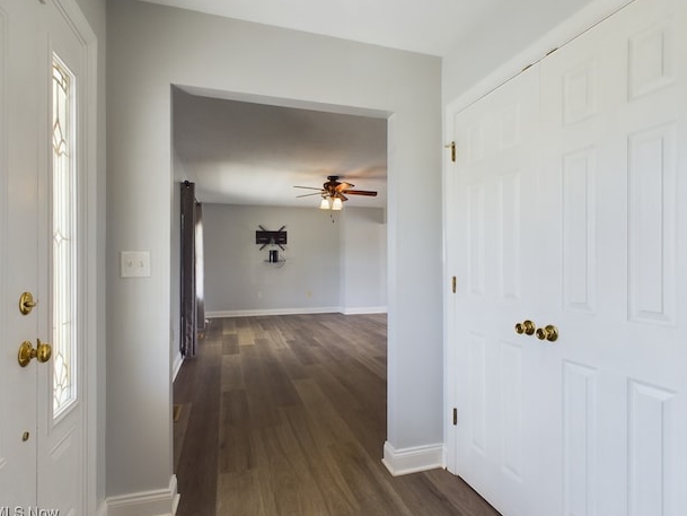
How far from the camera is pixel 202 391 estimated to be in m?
3.44

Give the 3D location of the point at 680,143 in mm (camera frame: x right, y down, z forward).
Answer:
(959, -324, 1016)

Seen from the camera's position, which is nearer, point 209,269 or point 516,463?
point 516,463

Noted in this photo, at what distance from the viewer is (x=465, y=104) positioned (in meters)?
1.96

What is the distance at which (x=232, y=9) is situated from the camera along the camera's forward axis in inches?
69.4

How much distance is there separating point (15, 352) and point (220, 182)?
509cm

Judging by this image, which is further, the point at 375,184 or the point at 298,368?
the point at 375,184

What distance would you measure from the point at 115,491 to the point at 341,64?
2376 millimetres

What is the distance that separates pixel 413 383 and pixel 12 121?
2012mm

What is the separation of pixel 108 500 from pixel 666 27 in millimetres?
2742

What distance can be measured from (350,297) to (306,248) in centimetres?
149

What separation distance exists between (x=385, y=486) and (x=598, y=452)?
43.3 inches

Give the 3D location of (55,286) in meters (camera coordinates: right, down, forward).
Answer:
(-1.01, 0.10, 1.30)

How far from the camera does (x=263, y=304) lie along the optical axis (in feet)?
26.4

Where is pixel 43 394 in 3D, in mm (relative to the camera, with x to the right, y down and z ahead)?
(-935, 426, 1152)

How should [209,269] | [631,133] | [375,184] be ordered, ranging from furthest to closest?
[209,269], [375,184], [631,133]

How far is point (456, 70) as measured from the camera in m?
2.04

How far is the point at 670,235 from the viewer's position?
1037mm

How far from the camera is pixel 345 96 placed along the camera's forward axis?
1997 mm

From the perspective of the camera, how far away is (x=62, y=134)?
4.42ft

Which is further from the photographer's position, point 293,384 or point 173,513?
point 293,384

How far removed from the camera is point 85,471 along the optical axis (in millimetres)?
1487

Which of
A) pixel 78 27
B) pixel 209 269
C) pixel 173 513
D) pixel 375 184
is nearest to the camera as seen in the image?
pixel 78 27
